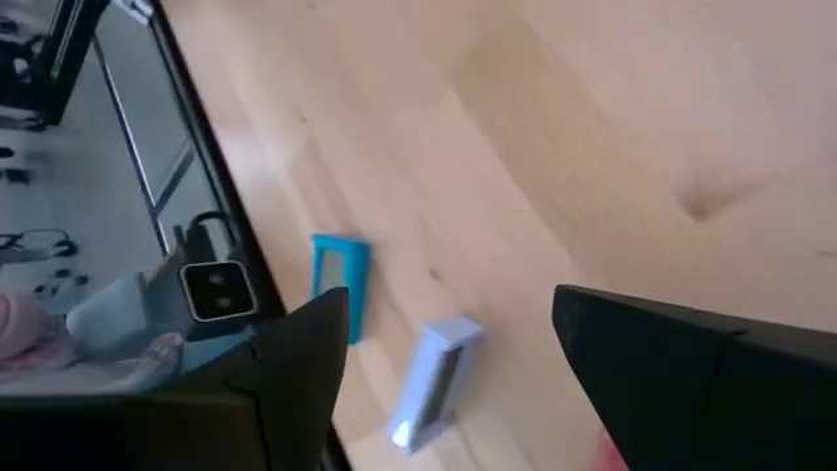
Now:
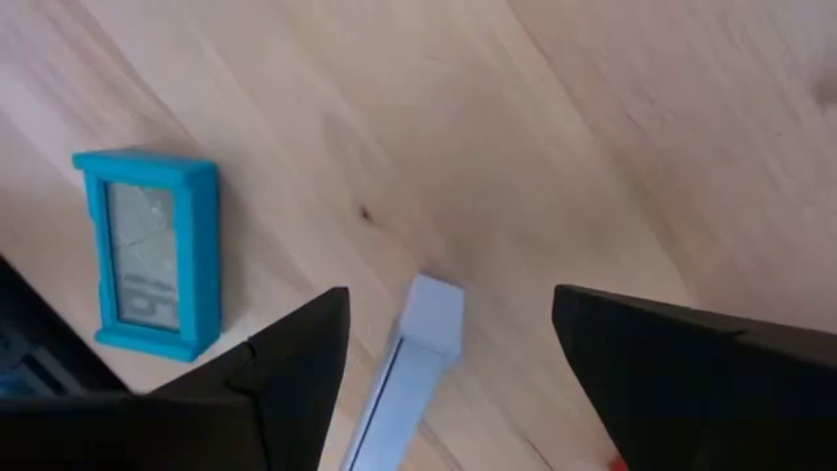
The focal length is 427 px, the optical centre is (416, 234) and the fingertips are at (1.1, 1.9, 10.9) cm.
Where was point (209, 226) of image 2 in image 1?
[361, 277]
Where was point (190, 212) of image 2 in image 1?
[352, 266]
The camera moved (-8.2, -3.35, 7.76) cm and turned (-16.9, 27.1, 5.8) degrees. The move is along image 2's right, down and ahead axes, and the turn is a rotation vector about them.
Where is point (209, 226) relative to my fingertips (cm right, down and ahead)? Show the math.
Same point in image 1: (361, 277)
Lens distortion: small
Without the rotation = (361, 277) rotated by (16.9, -27.1, -5.8) degrees = (118, 162)
Disparity in x = 118 - 209 = -91 px
Pixels from centre = 118 - 416 = -298 px
Depth = (focal length * move right - pixels from centre * move ahead) / disparity = (427 * (-8.2) - (-298) * 7.76) / (-91) = (-3501.4 - (-2312.48)) / (-91) = -1188.92 / (-91) = 13.1 cm
Right of the camera = (x - centre x) * depth / focal length = (209 - 416) * 13.1 / 427 = -6.4 cm
Down from the camera = (y - centre y) * depth / focal length = (226 - 234) * 13.1 / 427 = -0.2 cm
Offset = (right, down, depth) - fingertips = (-6.4, -0.2, 13.1) - (1.1, 1.9, 10.9) = (-7.5, -2.1, 2.2) cm
If I closed now, would that point be between the fingertips? no
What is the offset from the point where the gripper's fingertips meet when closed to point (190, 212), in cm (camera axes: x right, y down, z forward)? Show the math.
Same point in image 1: (352, 266)
Lens distortion: small
Without the rotation = (352, 266) rotated by (16.9, -27.1, -5.8) degrees = (102, 149)
Disparity in x = 102 - 190 = -88 px
Pixels from centre = 102 - 416 = -314 px
Depth = (focal length * move right - pixels from centre * move ahead) / disparity = (427 * (-8.2) - (-314) * 7.76) / (-88) = (-3501.4 - (-2436.64)) / (-88) = -1064.76 / (-88) = 12.1 cm
Right of the camera = (x - centre x) * depth / focal length = (190 - 416) * 12.1 / 427 = -6.4 cm
Down from the camera = (y - centre y) * depth / focal length = (212 - 234) * 12.1 / 427 = -0.6 cm
Offset = (right, down, depth) - fingertips = (-6.4, -0.6, 12.1) - (1.1, 1.9, 10.9) = (-7.5, -2.5, 1.2) cm
If I closed now, would that point be between the fingertips? no
